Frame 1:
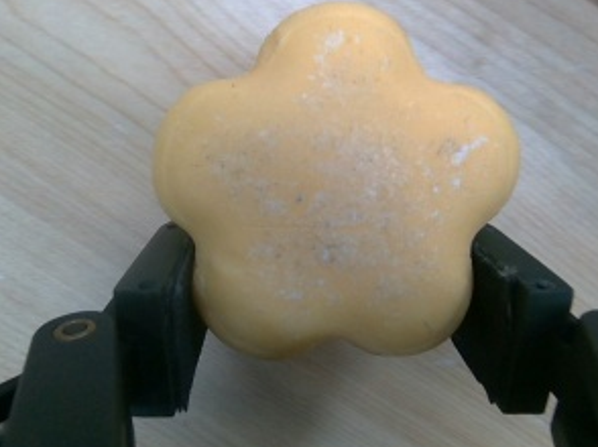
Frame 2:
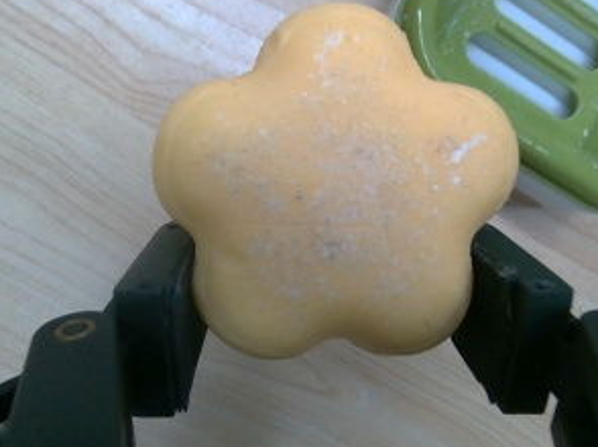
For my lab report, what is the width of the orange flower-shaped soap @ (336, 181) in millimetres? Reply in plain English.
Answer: Around 60 mm, I'd say.
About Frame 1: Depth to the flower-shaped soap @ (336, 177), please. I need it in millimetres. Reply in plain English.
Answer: It's roughly 71 mm from the lens.
